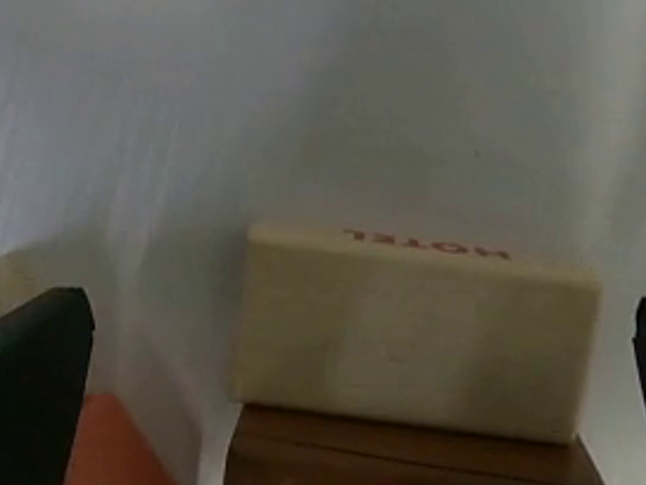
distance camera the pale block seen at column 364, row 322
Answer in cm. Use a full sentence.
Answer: Along the camera's viewing axis, the pale block seen at column 364, row 322 is 15.4 centimeters out.
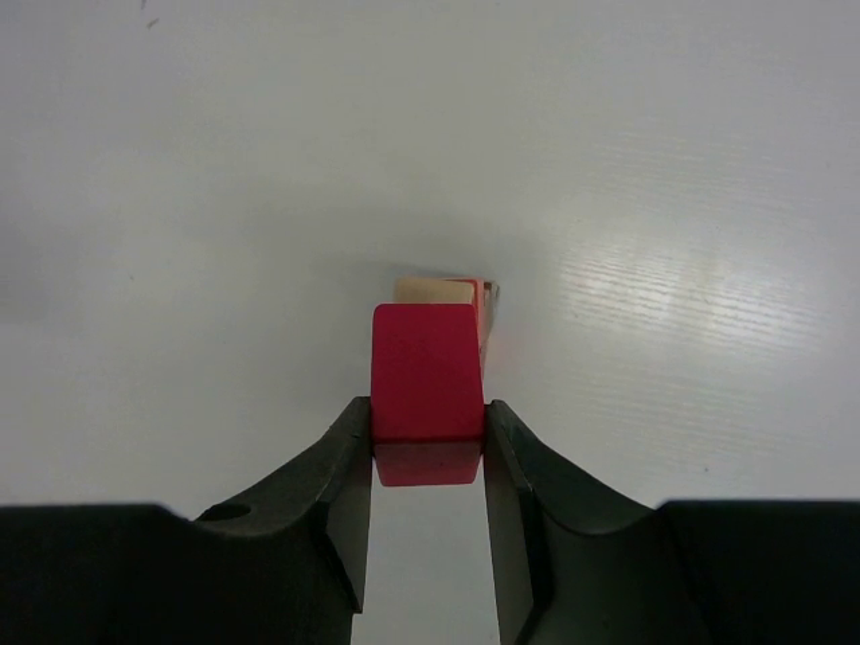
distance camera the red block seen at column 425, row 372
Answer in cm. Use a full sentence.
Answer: Along the camera's viewing axis, the red block seen at column 425, row 372 is 14.3 centimeters out.
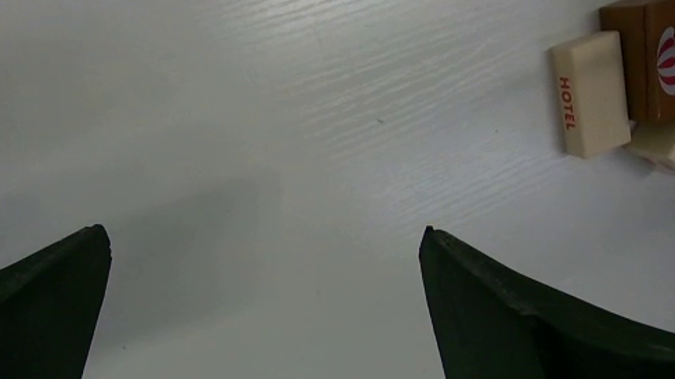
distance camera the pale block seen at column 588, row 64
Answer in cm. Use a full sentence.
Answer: Along the camera's viewing axis, the pale block seen at column 588, row 64 is 26.6 centimeters out.
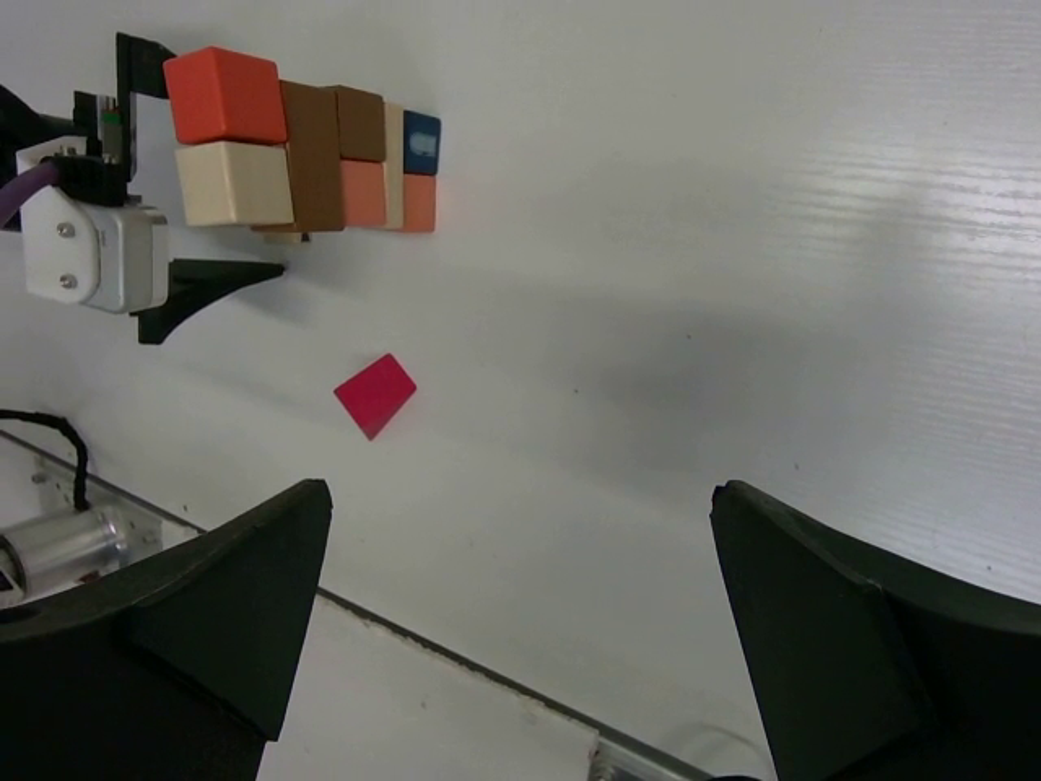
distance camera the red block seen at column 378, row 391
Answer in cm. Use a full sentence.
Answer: Along the camera's viewing axis, the red block seen at column 378, row 391 is 38.5 centimeters out.
